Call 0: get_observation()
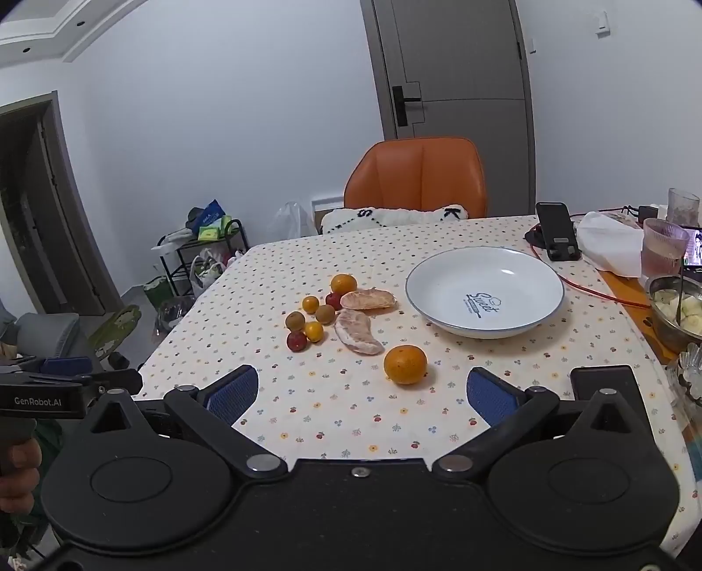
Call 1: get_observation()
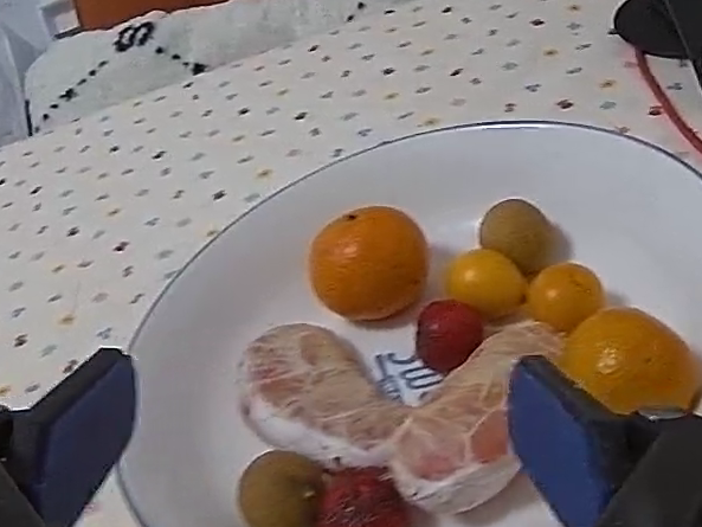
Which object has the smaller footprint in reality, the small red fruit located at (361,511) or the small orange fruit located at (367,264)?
the small red fruit
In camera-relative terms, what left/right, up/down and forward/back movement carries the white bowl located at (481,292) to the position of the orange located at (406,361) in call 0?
left by 0.122 metres / down by 0.066 metres / back by 0.123 metres
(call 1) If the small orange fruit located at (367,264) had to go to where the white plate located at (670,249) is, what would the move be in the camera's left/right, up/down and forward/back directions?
right by 0.095 metres / up by 0.007 metres / back by 0.036 metres
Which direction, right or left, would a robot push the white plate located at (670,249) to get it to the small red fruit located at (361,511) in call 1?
left
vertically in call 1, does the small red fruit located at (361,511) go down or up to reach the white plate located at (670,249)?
up
